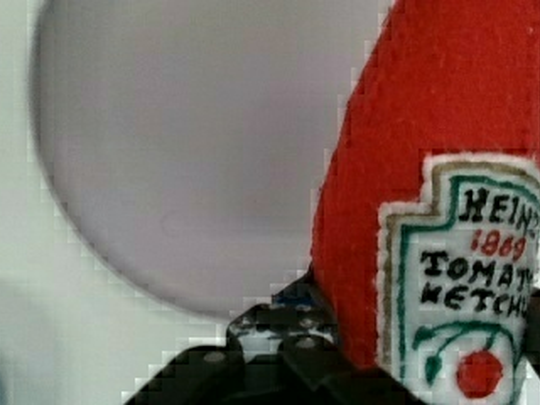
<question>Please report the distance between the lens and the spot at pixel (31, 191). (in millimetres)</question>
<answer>305 millimetres.</answer>
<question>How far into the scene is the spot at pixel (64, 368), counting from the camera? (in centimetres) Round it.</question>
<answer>30 centimetres.</answer>
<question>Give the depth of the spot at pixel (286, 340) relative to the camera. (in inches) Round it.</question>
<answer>4 inches.</answer>
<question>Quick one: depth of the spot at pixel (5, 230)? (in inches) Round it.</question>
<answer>12 inches.</answer>
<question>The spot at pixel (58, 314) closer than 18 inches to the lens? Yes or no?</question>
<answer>Yes.</answer>
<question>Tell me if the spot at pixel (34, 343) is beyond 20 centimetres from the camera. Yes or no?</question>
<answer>Yes.</answer>
